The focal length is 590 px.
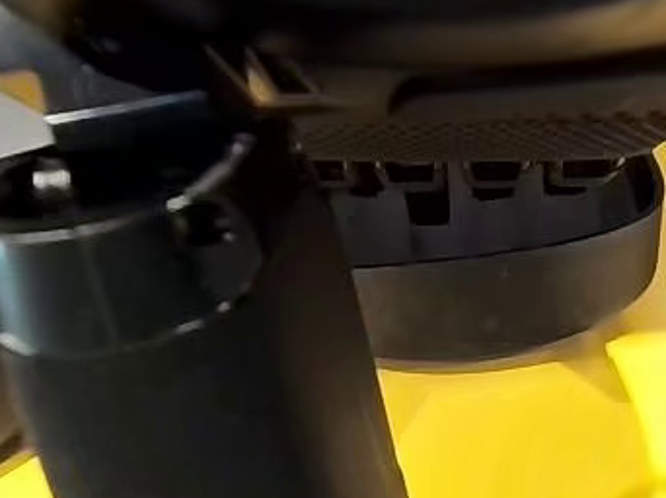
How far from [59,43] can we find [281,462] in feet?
0.139

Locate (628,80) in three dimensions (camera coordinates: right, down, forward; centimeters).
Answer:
(2.9, -1.7, 5.5)

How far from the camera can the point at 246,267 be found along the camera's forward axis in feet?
0.156

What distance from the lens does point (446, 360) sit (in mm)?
163

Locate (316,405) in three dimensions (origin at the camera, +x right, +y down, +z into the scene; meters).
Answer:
(-0.001, 0.014, 0.052)

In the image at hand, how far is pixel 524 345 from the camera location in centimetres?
15.7

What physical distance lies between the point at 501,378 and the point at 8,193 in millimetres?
133

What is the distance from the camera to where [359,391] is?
6.0cm

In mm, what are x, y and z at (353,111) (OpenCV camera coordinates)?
(2, -14, 63)

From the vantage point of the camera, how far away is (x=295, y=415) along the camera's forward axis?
50 millimetres

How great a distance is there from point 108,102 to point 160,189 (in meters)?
0.012

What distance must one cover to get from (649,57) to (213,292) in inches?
1.74

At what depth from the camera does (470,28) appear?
50 millimetres

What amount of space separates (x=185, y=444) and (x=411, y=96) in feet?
0.125

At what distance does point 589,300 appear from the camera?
15.3 centimetres

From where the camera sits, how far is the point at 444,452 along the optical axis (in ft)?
0.471

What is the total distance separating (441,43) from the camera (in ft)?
0.172
